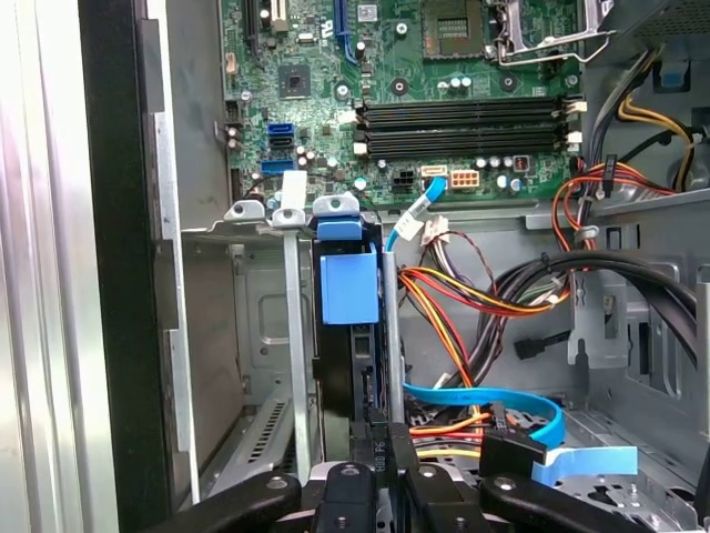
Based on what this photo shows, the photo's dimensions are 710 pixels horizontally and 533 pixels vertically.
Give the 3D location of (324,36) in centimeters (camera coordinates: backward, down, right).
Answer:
(-30.1, -16.3, -2.1)

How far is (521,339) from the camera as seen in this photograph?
32.5 centimetres

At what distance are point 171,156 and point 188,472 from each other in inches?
4.53

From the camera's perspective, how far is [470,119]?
0.297 meters

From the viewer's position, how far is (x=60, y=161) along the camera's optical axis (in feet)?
1.059

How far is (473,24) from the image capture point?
0.299 meters

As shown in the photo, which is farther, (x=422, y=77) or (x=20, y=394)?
(x=20, y=394)

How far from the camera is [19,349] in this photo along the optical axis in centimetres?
32.8

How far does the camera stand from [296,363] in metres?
0.171

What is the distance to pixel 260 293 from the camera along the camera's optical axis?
0.322m

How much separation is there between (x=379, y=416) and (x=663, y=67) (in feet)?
1.071

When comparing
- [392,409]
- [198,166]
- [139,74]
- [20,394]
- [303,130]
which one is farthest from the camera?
[20,394]

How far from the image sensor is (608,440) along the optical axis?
261 millimetres

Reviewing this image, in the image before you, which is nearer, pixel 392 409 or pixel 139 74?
pixel 139 74

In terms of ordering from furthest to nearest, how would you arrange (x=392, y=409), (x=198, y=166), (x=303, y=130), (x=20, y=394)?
(x=20, y=394)
(x=303, y=130)
(x=198, y=166)
(x=392, y=409)

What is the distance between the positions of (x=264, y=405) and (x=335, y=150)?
183mm

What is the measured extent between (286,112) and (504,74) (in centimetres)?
15.3

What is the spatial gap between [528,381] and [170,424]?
0.860 ft

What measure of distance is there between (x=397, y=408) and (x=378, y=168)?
17.7 centimetres

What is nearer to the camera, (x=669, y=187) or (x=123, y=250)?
(x=123, y=250)

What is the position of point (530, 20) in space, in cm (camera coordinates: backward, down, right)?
(-29.9, -17.4, 12.1)

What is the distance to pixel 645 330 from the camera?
1.025 feet

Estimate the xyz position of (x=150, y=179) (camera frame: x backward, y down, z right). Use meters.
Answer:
(-0.152, -0.032, -0.071)
